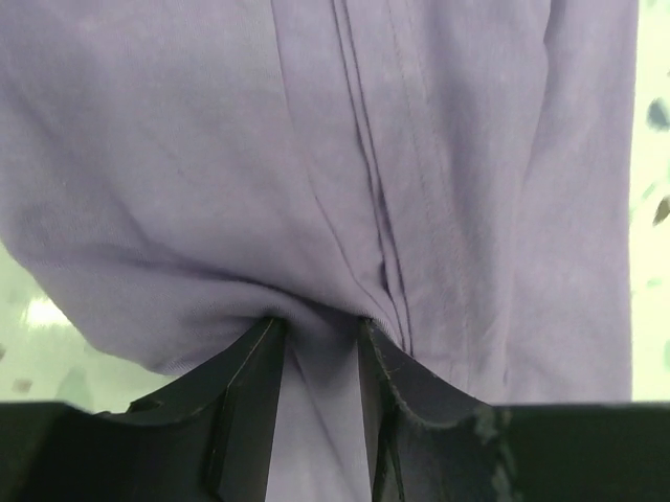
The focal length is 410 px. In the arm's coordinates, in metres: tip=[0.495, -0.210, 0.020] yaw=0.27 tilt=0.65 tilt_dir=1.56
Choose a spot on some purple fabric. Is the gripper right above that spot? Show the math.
Purple fabric: pixel (220, 164)
Going straight down, the gripper lands at: (317, 317)
Offset right in the picture ≈ -0.033 m
Offset up in the picture ≈ 0.055 m
Picture right, in the arm's axes = (cos(yaw), sin(yaw)) = (cos(0.27), sin(0.27)) = (0.964, 0.267)
Picture up, in the arm's axes = (-sin(yaw), cos(yaw)) = (-0.267, 0.964)
Move = offset right × picture right + offset up × picture up = -0.033 × (0.964, 0.267) + 0.055 × (-0.267, 0.964) = (-0.046, 0.044) m
Target = tip + move = (0.495, -0.210) + (-0.046, 0.044) = (0.449, -0.166) m
Length of the move = √((-0.046)² + 0.044²) = 0.064 m
Lined up (within 0.02 m)? 0.064 ≥ 0.02, so no
